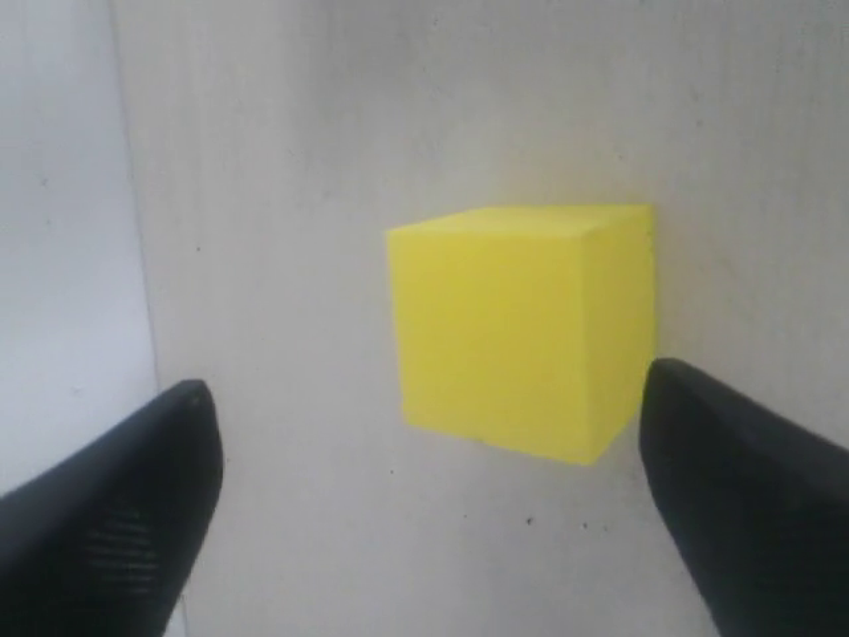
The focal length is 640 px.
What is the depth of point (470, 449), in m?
0.261
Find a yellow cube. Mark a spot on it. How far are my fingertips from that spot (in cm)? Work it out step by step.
Where the fingertips would meet: pixel (414, 438), depth ≈ 12.1 cm
Yellow cube: pixel (523, 304), depth ≈ 16.6 cm
Ahead = object depth − fingertip depth = 16.6 − 12.1 = 4.5 cm
Right of the fingertips ≈ 2.8 cm
Down from the fingertips ≈ -2.4 cm
Straight-line distance = √(ahead² + right² + down²) = √(4.5² + 2.8² + (-2.4)²) = 5.8 cm
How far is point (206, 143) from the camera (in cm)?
32.1
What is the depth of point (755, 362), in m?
0.193
